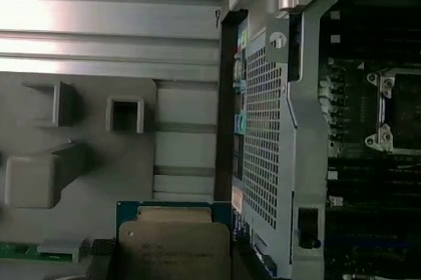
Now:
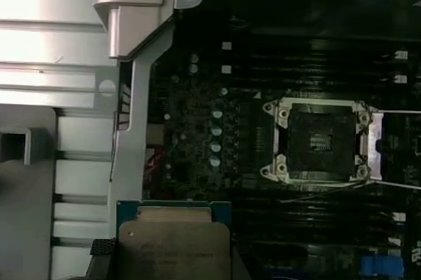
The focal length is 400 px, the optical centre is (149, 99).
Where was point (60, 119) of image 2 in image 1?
[160, 91]
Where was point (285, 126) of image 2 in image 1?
[389, 96]
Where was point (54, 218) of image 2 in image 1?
[154, 190]
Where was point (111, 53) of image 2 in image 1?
[284, 4]
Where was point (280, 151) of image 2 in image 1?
[385, 121]
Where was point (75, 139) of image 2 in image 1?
[175, 111]
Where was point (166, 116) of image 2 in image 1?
hidden
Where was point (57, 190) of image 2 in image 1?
[157, 162]
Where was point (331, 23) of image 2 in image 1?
out of view
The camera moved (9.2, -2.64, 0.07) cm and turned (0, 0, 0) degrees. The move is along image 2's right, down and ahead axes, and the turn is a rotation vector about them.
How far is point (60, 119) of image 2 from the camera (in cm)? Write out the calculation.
In image 1: (160, 91)
Lens distortion: small
Corrected for the turn = (160, 91) rotated by (0, 0, 0) degrees = (160, 91)
Shift in x = 160 − 60 = 100 px
Pixels from centre = 160 − 149 = 11 px
Depth = (focal length × move right − pixels from centre × move ahead) ÷ shift = (400 × 9.2 − 11 × 0.07) ÷ 100 = (3680 − 0.77) ÷ 100 = 3679.23 ÷ 100 = 36.8 cm
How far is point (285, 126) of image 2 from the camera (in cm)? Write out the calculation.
In image 1: (389, 96)
Lens distortion: small
Corrected for the turn = (389, 96) rotated by (0, 0, 0) degrees = (389, 96)
Shift in x = 389 − 285 = 104 px
Pixels from centre = 389 − 149 = 240 px
Depth = (focal length × move right − pixels from centre × move ahead) ÷ shift = (400 × 9.2 − 240 × 0.07) ÷ 104 = (3680 − 16.8) ÷ 104 = 3663.2 ÷ 104 = 35.2 cm
